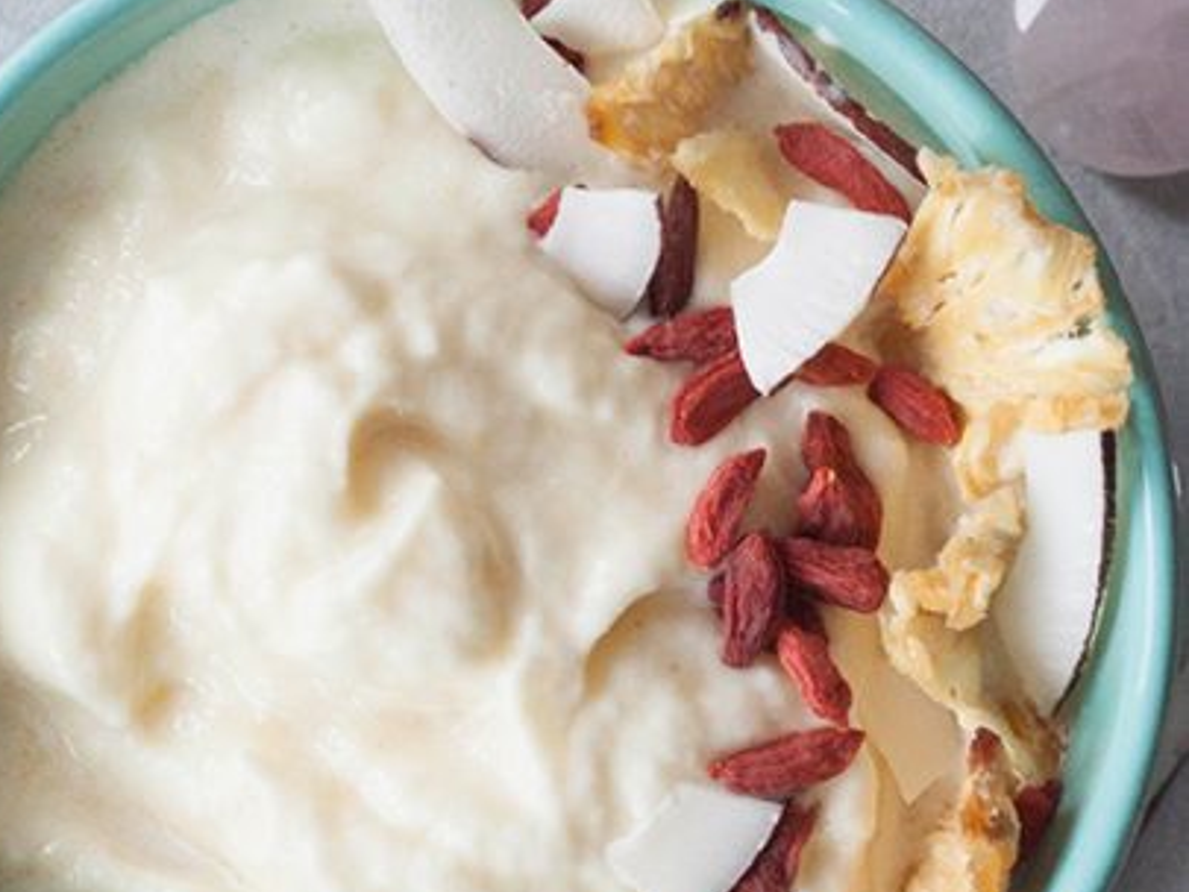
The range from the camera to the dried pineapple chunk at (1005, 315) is 48.1 cm.
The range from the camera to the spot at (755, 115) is 49.5 cm.
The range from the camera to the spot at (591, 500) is 48.1 cm.
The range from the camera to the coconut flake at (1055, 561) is 48.7 cm.
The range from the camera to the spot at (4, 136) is 49.9 cm.
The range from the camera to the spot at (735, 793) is 47.8 cm.
